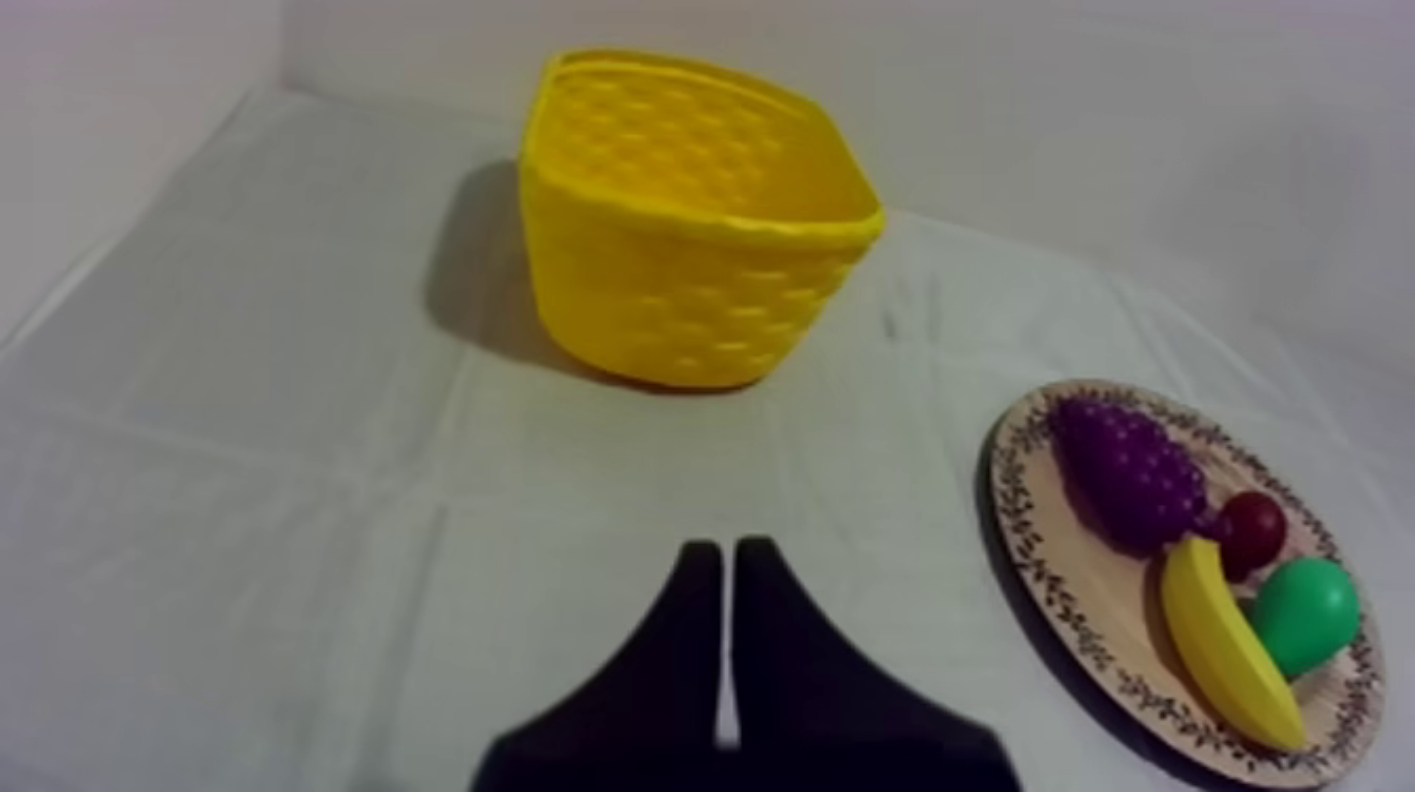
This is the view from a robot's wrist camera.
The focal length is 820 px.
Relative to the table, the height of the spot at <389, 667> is 0.0 centimeters.
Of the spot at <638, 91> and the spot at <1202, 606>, the spot at <1202, 606> is lower.
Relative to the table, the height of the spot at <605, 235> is 9.3 centimeters.
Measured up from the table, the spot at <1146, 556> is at 0.0 centimeters.
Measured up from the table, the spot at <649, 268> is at 7.9 centimeters.
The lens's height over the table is 28.0 centimeters.
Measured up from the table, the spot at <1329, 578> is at 6.2 centimeters.
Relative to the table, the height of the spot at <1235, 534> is 2.7 centimeters.
